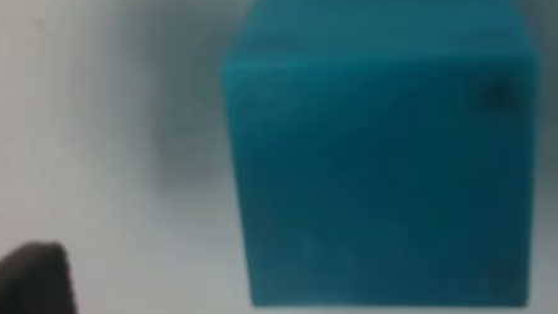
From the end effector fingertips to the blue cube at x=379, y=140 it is 3cm.
